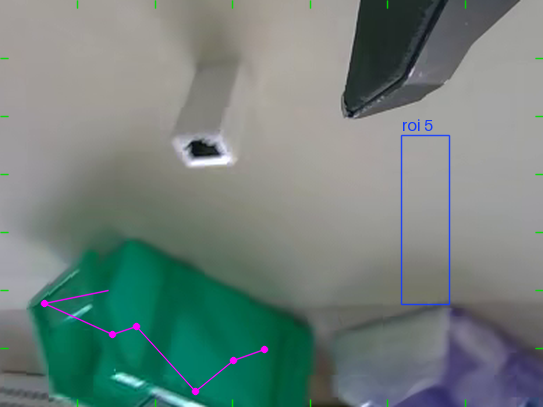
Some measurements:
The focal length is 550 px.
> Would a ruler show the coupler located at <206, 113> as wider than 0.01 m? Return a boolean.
True
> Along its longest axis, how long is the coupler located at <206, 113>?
About 0.041 m
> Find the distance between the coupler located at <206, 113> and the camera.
About 0.190 m
